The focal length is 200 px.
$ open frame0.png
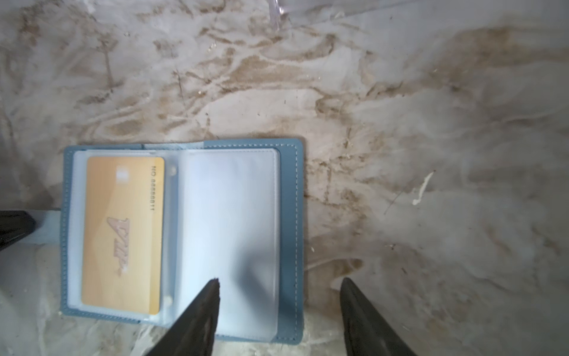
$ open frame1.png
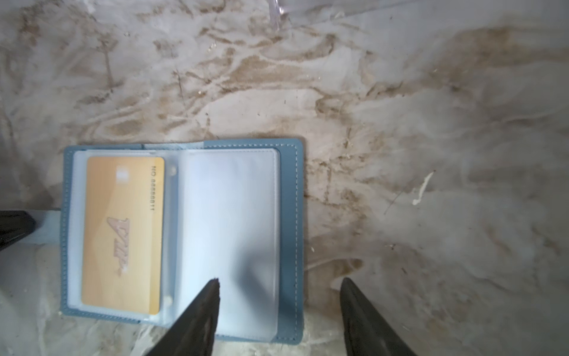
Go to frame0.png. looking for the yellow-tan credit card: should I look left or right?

left

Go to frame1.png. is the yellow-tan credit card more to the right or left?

left

